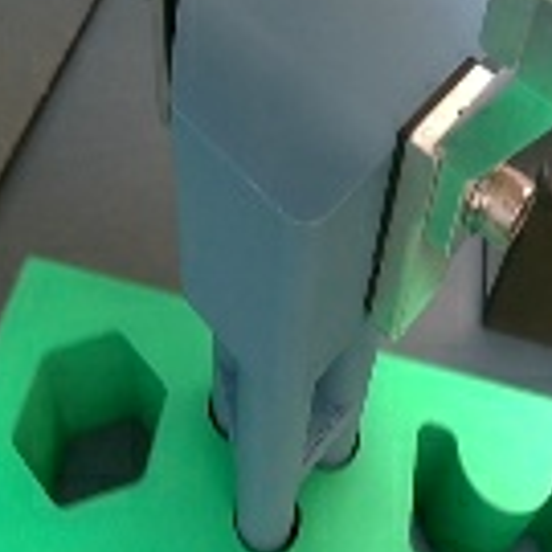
**How far would I have to move to get from the spot at pixel 59,280 to the spot at pixel 386,521 in a straight line?
[A] 13.9 centimeters [B] 22.1 centimeters [C] 8.7 centimeters**
A

**The spot at pixel 231,390 or the spot at pixel 325,59, which one's closer?
[A] the spot at pixel 325,59 [B] the spot at pixel 231,390**
A

**What's the distance from my viewpoint to the spot at pixel 386,521?
[A] 9.7 centimeters [B] 20.7 centimeters**
B

**how far is it the spot at pixel 218,34 to the spot at pixel 55,235
[A] 21.7 centimeters [B] 10.1 centimeters**
A

**which one closer to camera, the spot at pixel 59,280 or the spot at pixel 218,34?
[A] the spot at pixel 59,280 [B] the spot at pixel 218,34**
B

**Along the viewing direction, how far away is the spot at pixel 55,235?
[A] 31.9 centimeters [B] 16.5 centimeters**
A

**Quick one: depth of the spot at pixel 177,300?
[A] 61.9 centimeters [B] 24.4 centimeters [C] 98.7 centimeters [D] 38.9 centimeters**
B

